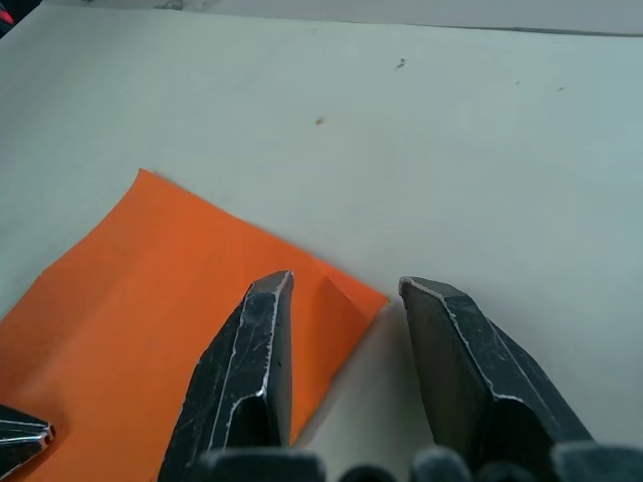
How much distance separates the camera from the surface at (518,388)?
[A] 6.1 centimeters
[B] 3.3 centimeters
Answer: A
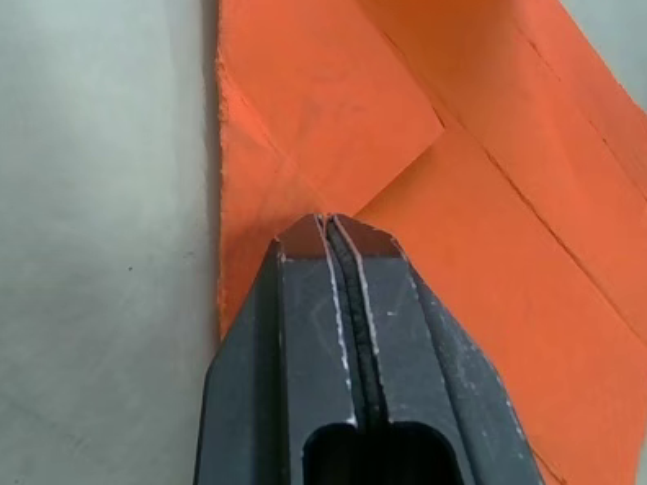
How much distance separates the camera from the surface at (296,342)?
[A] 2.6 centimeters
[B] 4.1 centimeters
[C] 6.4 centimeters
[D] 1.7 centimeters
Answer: C
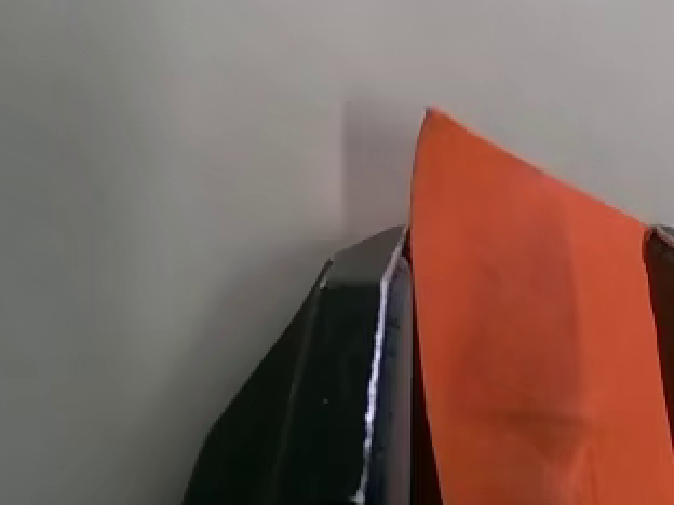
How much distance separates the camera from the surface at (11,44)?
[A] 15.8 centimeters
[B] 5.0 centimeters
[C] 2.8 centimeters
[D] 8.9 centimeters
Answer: D
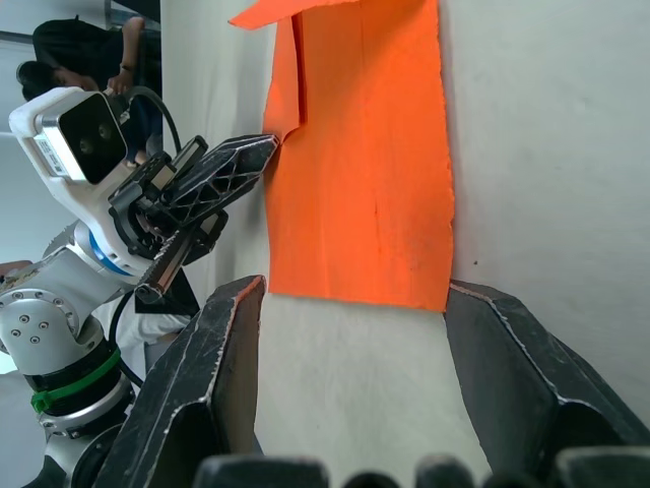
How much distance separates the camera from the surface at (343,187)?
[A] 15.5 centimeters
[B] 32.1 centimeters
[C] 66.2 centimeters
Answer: A
